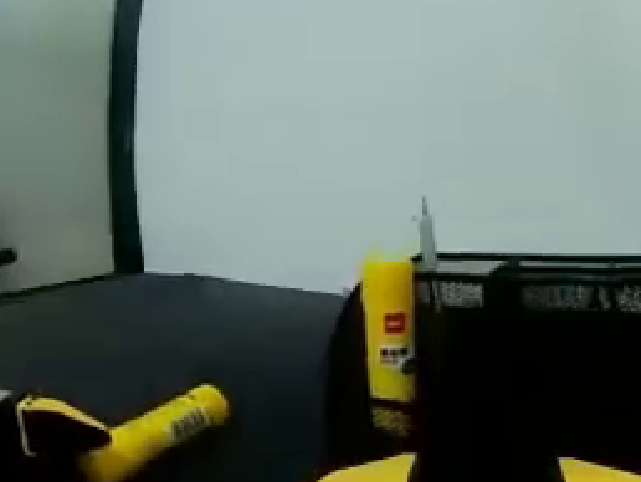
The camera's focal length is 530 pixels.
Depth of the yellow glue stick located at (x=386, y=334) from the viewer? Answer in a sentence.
It's roughly 0.292 m from the lens.
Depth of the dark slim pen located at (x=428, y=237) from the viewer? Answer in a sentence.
It's roughly 0.381 m from the lens.
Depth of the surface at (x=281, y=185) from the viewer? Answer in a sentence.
It's roughly 0.781 m from the lens.
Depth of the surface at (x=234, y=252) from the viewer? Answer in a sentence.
It's roughly 0.870 m from the lens.
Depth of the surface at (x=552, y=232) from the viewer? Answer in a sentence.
It's roughly 0.537 m from the lens.
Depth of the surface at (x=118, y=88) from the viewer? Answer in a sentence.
It's roughly 1.013 m from the lens.
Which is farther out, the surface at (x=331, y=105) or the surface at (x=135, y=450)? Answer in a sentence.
I'd go with the surface at (x=331, y=105).
